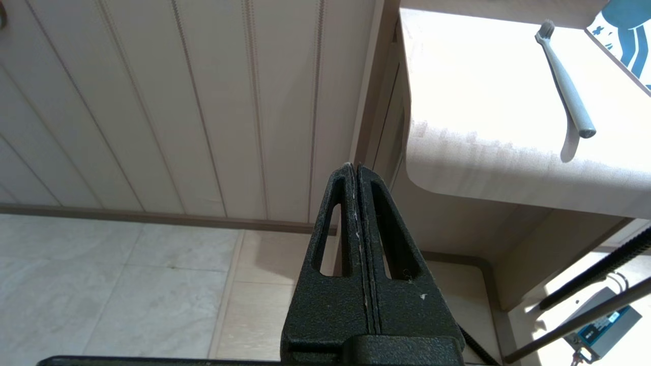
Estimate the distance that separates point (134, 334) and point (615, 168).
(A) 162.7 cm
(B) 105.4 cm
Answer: B
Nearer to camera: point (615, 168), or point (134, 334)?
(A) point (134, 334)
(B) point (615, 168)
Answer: B
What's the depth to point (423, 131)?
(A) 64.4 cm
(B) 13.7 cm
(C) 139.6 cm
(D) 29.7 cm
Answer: D
